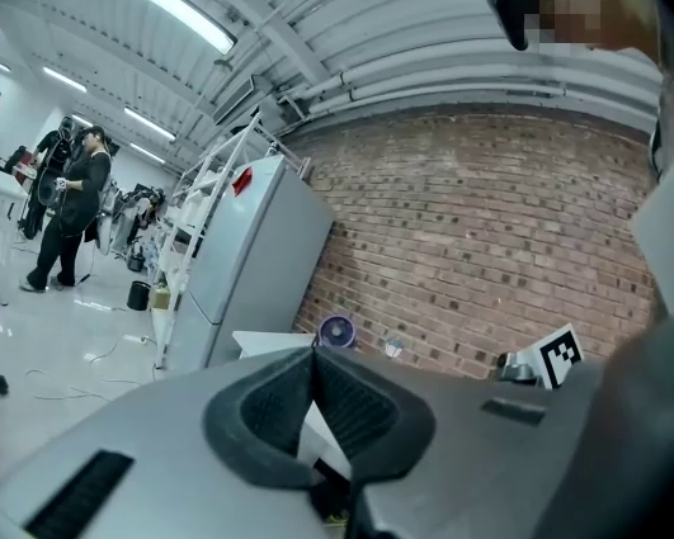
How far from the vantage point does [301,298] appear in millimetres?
1160

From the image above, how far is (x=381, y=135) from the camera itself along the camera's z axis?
127.3cm

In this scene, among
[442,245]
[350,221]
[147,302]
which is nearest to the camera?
[442,245]

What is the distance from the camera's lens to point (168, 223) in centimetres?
186.1

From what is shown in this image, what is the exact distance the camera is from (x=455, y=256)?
864mm

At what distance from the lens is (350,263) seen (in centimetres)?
114.3

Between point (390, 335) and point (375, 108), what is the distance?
179.6 centimetres

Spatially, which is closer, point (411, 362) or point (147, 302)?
point (411, 362)

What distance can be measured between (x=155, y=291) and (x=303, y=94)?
2.24 metres

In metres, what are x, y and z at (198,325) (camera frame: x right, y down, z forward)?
(-0.652, 0.281, 0.767)

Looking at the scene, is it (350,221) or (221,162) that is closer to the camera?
(350,221)

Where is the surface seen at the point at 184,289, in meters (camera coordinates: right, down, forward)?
(-0.931, 0.141, 0.968)

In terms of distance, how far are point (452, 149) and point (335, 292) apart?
113.4 centimetres

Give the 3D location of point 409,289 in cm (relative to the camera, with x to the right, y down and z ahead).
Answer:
(35.9, 10.2, 93.9)

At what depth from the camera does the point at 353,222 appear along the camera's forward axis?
3.948 ft

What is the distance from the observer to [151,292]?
133.9 centimetres

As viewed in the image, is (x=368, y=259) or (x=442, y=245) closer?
(x=442, y=245)

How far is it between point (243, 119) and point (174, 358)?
2664 millimetres

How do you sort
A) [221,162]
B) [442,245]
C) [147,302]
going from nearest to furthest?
[442,245], [147,302], [221,162]

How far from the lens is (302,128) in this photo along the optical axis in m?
1.88

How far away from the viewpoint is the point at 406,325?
2.960 feet

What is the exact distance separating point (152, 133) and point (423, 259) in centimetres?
508.0

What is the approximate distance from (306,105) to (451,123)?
52.60 inches
